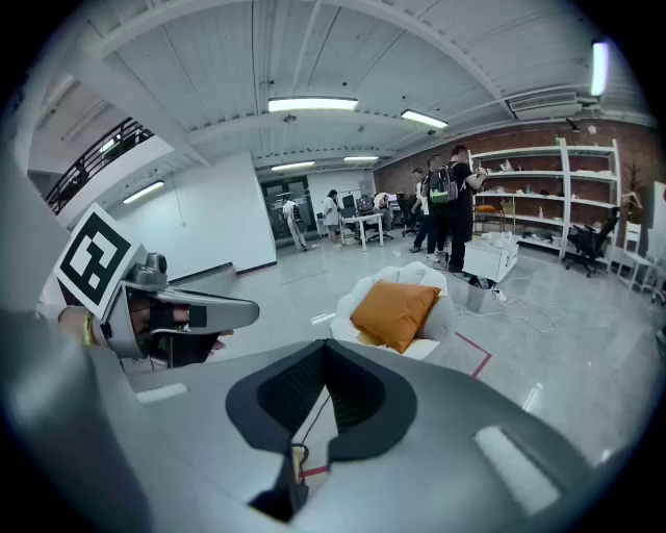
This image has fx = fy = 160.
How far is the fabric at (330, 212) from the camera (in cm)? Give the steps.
Actual size ≈ 71.1 cm
Endpoints: (330, 198), (330, 225)
Apparent size = 225 - 198 = 27 px
Distance from the camera = focal length × actual size / apparent size = 160 × 71.1 / 27 = 421.3 cm
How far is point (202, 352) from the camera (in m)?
0.119
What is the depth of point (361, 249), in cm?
360.3
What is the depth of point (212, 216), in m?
3.052
